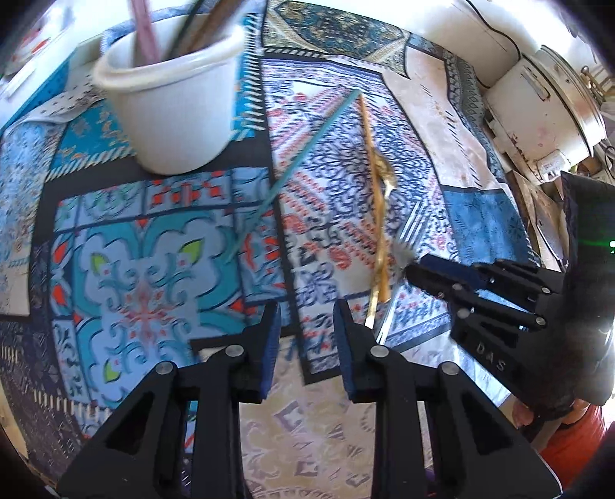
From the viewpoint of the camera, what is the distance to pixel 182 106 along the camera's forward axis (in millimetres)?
95

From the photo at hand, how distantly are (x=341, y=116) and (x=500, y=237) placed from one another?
0.254 metres

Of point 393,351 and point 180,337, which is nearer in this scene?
point 393,351

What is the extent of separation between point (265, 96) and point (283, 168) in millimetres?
90

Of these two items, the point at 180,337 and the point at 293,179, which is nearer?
the point at 180,337

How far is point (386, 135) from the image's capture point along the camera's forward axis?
0.726 ft

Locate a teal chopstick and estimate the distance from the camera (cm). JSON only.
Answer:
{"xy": [289, 171], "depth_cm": 17.3}

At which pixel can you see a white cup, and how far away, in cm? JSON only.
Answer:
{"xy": [173, 96], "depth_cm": 8.4}

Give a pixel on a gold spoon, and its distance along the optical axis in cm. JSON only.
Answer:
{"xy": [384, 169], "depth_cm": 20.1}

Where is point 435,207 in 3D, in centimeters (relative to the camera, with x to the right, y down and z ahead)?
(12.7, -4.0, 20.9)

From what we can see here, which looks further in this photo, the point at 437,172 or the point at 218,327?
the point at 437,172

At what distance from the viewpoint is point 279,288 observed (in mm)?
149

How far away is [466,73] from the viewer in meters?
0.294

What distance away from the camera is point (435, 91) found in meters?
0.311

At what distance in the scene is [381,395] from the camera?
62mm

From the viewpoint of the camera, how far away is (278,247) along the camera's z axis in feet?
0.512

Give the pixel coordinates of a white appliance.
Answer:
[538, 108]

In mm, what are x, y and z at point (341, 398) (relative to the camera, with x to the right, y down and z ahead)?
(23, 104, 138)

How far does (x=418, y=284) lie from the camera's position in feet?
0.494

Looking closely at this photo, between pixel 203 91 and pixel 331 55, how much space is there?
0.850 ft

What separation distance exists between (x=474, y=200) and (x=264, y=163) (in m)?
0.249
